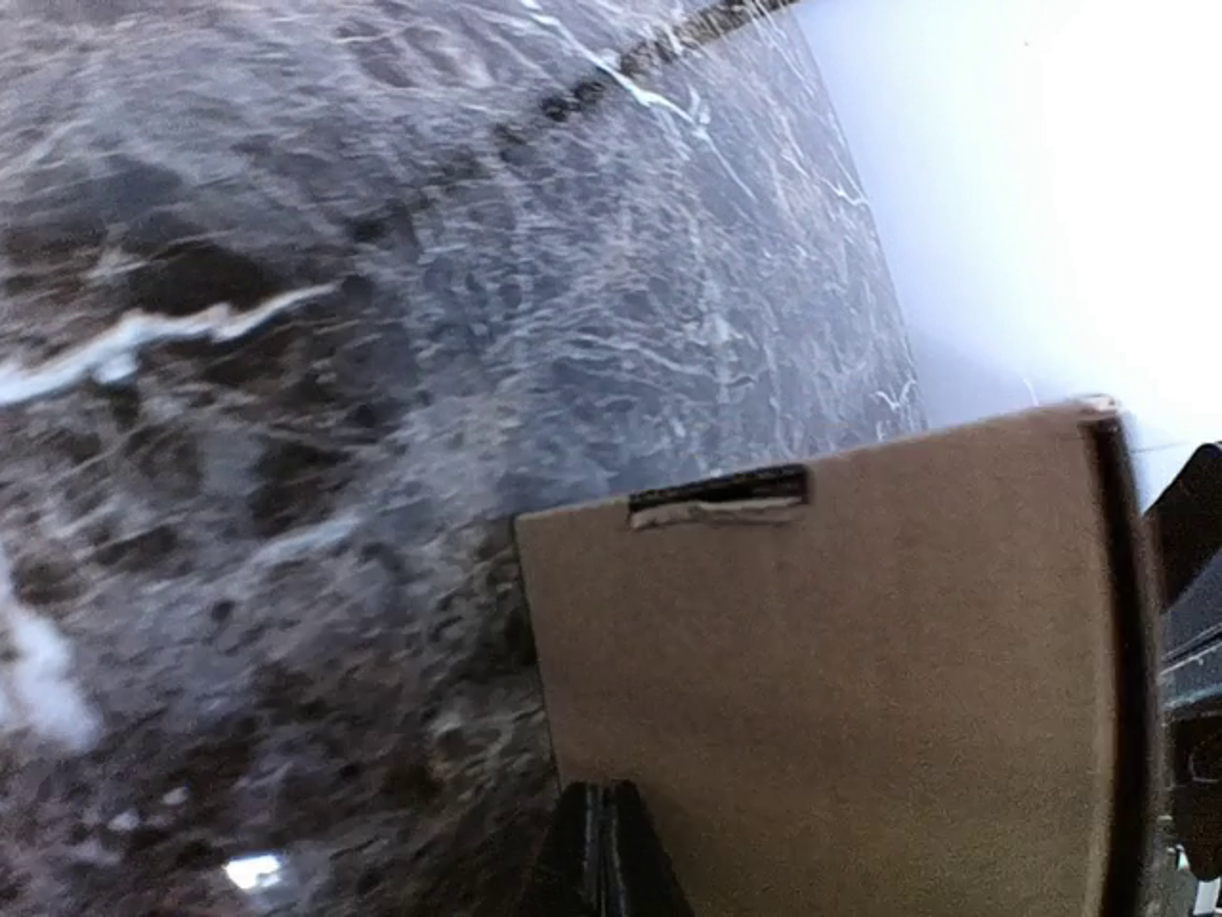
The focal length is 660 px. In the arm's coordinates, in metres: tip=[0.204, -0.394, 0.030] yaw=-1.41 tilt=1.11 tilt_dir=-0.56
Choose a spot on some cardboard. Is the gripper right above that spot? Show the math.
Cardboard: at (863, 669)
Where the gripper would land: (610, 808)
Offset right in the picture ≈ -0.012 m (measured parallel to the ground, though from here the point appears right of the landing spot)
Offset up in the picture ≈ 0.021 m
Picture right, in the arm's axes = (cos(yaw), sin(yaw)) = (cos(-1.41), sin(-1.41)) = (0.160, -0.987)
Picture up, in the arm's axes = (-sin(yaw), cos(yaw)) = (0.987, 0.160)
Move = offset right · picture right + offset up · picture up = -0.012 · (0.160, -0.987) + 0.021 · (0.987, 0.160) = (0.019, 0.015) m
Goal = tip + move = (0.204, -0.394) + (0.019, 0.015) = (0.223, -0.379) m
Length of the move = √(0.019² + 0.015²) = 0.024 m
Lined up (within 0.02 m)? 0.024 ≥ 0.02, so no
